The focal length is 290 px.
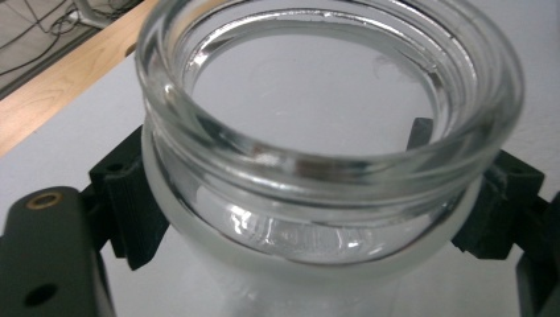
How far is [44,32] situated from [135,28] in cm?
152.1

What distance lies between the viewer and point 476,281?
16.2 centimetres

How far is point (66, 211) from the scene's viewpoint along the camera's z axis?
0.06 meters

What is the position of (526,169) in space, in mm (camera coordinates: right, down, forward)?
(65, 3, 75)

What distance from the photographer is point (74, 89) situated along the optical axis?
11.68 inches

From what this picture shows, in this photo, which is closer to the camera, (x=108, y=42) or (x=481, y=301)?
(x=481, y=301)

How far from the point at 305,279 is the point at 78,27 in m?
1.87

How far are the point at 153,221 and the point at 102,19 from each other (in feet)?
5.75

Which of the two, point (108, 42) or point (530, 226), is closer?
point (530, 226)

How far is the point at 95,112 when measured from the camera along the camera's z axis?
248 millimetres

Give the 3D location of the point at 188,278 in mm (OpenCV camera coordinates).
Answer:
(-55, 71, 169)

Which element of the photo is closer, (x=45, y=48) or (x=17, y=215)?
(x=17, y=215)

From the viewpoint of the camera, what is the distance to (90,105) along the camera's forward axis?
254mm

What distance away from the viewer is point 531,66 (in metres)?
0.27

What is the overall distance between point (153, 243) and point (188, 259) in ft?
0.34

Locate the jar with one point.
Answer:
(317,151)

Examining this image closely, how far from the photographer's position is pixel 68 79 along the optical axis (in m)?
0.31

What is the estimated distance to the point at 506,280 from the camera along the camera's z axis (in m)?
0.16
